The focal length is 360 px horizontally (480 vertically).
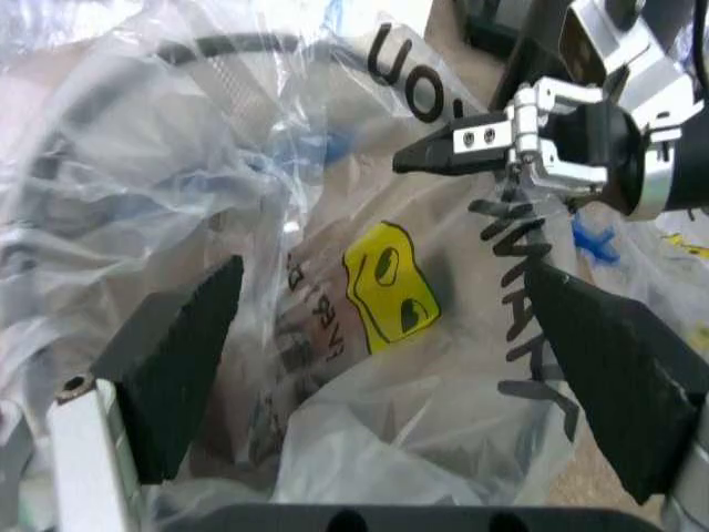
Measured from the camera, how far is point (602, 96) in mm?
189

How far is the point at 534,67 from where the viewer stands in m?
0.655

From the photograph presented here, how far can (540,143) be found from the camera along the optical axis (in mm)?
181

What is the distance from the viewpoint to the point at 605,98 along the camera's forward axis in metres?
0.205

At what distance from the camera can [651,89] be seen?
0.621ft

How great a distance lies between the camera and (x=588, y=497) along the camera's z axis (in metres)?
0.408

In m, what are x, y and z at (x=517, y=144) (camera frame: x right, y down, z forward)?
(0.084, -0.047, 0.184)

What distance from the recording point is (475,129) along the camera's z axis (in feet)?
0.636

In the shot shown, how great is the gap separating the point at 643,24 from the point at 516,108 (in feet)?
0.271

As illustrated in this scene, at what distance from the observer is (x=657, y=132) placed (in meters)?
0.185

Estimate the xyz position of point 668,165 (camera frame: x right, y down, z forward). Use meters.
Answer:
(0.165, -0.040, 0.188)

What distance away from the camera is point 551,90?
7.13 inches

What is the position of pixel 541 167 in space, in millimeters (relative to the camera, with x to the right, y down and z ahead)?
(96, -38, 184)

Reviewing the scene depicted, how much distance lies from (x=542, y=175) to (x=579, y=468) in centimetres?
36.5
